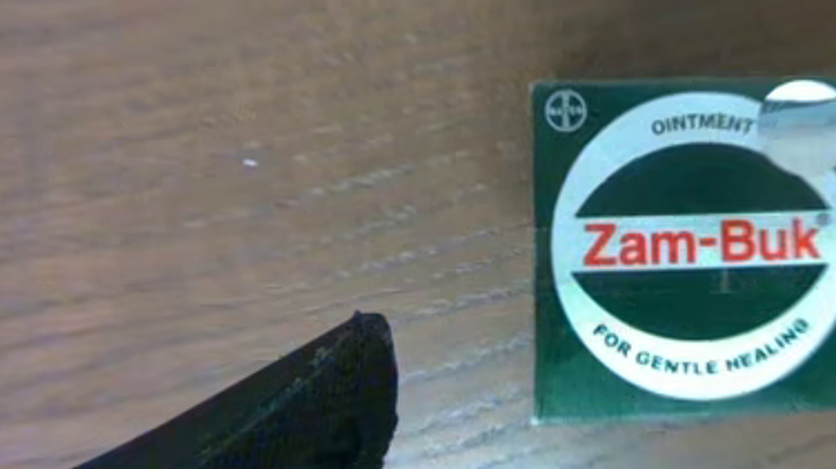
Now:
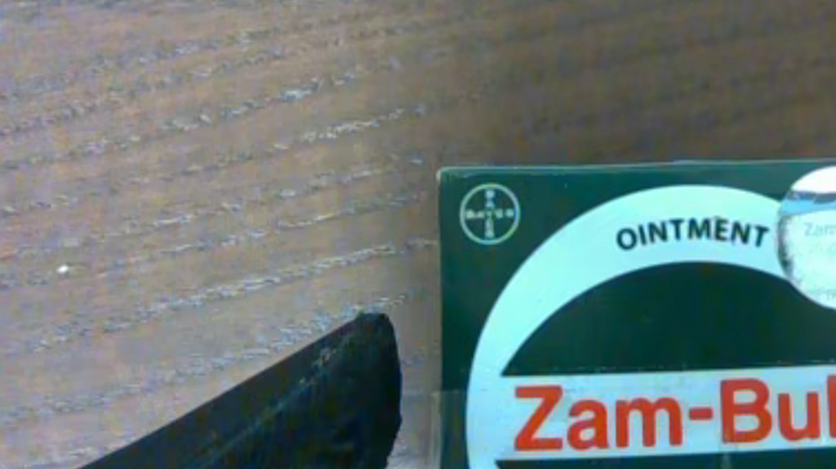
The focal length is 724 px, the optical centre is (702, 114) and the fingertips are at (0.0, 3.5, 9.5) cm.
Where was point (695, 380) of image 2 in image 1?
[703, 220]
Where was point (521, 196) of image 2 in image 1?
[587, 99]
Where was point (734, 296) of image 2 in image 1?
[730, 165]
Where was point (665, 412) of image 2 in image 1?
[684, 240]
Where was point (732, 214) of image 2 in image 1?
[729, 111]
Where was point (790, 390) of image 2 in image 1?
[767, 227]
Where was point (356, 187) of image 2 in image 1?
[457, 107]
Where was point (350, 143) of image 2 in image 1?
[452, 74]
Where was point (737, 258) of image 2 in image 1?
[732, 140]
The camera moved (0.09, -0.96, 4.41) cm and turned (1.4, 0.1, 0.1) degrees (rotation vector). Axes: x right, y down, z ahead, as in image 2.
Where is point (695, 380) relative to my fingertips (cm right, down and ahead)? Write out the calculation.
In image 1: (703, 220)
Lens distortion: small
Corrected for the turn = (703, 220) rotated by (-1.4, -0.1, -0.1) degrees = (702, 238)
Disparity in y = 238 - 380 = -142 px
Pixels from centre = 238 - 114 = 124 px
Depth = (focal length · move down - pixels from centre · move ahead) / disparity = (724 · (-0.96) - 124 · 4.41) / (-142) = (-695.04 - 546.84) / (-142) = -1241.88 / (-142) = 8.7 cm
Right of the camera = (x - centre x) · depth / focal length = (695 - 702) · 8.7 / 724 = -0.1 cm
Down from the camera = (y - centre y) · depth / focal length = (380 - 114) · 8.7 / 724 = 3.2 cm
From the fingertips = (right, down, depth) - fingertips = (-0.1, 3.2, 8.7) - (0.0, 3.5, 9.5) = (-0.1, -0.3, -0.8) cm
Between the fingers? yes
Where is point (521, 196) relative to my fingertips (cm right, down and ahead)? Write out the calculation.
In image 1: (587, 99)
Lens distortion: small
Corrected for the turn = (587, 99) rotated by (-1.4, -0.1, -0.1) degrees = (586, 117)
Disparity in y = 117 - 196 = -79 px
Pixels from centre = 117 - 114 = 3 px
Depth = (focal length · move down - pixels from centre · move ahead) / disparity = (724 · (-0.96) - 3 · 4.41) / (-79) = (-695.04 - 13.23) / (-79) = -708.27 / (-79) = 9.0 cm
Right of the camera = (x - centre x) · depth / focal length = (521 - 702) · 9.0 / 724 = -2.2 cm
Down from the camera = (y - centre y) · depth / focal length = (196 - 114) · 9.0 / 724 = 1.0 cm
From the fingertips = (right, down, depth) - fingertips = (-2.2, 1.0, 9.0) - (0.0, 3.5, 9.5) = (-2.2, -2.5, -0.5) cm
Between the fingers? no
